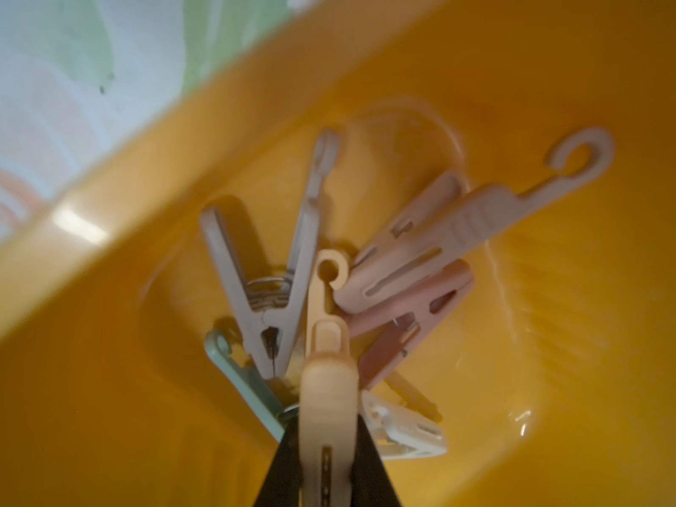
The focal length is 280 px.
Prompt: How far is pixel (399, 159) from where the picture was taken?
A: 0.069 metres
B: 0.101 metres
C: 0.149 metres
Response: B

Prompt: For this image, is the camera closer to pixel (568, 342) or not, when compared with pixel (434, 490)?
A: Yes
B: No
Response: A

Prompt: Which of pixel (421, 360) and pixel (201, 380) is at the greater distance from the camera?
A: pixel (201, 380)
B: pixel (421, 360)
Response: B

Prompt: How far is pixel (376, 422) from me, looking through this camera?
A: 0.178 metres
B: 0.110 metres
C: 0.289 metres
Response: B

